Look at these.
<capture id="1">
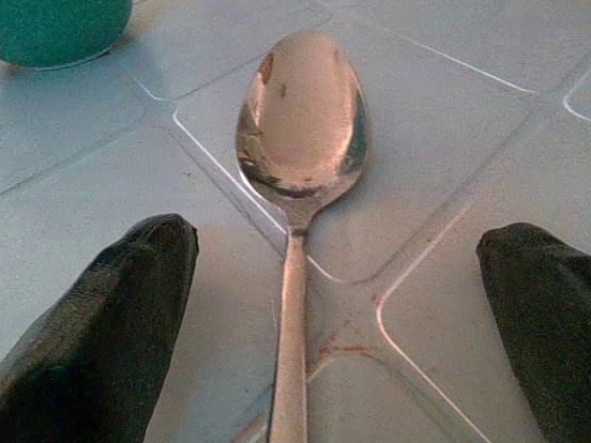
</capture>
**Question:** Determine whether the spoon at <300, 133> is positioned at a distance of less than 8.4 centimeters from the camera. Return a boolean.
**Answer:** False

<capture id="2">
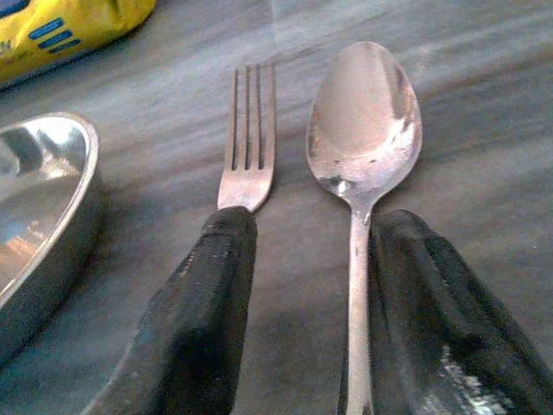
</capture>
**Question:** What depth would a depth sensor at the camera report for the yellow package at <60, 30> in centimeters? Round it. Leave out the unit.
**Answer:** 30

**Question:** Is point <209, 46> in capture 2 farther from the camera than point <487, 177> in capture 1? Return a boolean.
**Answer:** True

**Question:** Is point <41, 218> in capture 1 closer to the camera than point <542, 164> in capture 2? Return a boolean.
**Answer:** False

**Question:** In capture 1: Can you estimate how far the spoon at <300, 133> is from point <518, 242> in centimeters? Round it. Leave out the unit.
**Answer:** 6

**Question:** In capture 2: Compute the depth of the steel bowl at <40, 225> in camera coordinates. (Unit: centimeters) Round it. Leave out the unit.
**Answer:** 17

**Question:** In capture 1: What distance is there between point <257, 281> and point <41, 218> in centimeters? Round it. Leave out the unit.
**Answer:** 7

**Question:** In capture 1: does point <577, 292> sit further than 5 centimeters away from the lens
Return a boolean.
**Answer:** True

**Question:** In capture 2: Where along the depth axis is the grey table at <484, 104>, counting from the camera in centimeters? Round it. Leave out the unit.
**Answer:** 13

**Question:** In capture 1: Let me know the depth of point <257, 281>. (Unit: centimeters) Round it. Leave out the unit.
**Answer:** 11

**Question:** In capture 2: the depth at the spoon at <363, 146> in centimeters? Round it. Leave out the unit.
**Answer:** 13

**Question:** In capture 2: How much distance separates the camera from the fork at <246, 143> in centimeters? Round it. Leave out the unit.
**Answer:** 16

